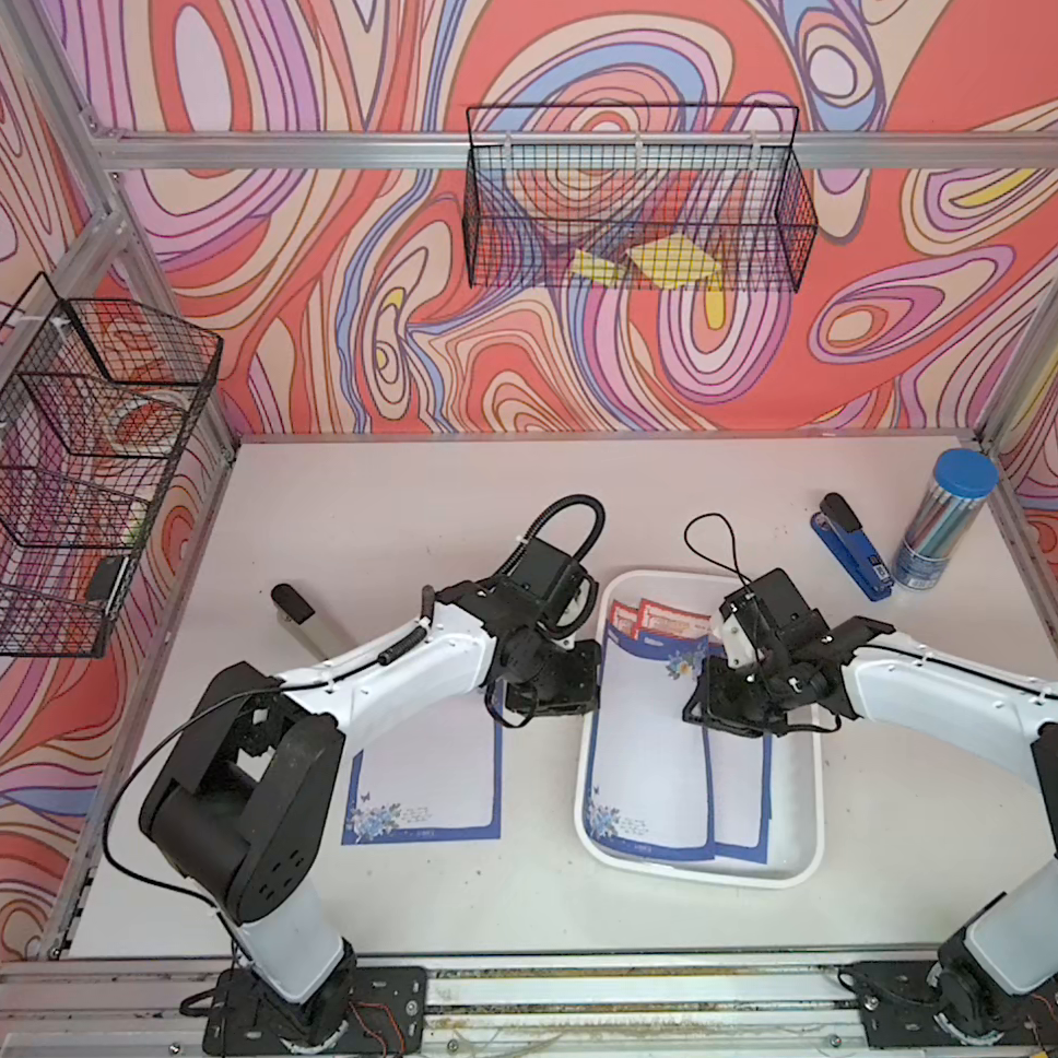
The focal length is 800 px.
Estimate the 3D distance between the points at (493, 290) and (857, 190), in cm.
47.9
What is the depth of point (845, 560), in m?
1.072
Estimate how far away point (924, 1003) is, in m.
0.745
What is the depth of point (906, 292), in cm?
109.4
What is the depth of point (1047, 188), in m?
0.978
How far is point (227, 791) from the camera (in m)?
0.484
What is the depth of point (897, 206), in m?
0.998
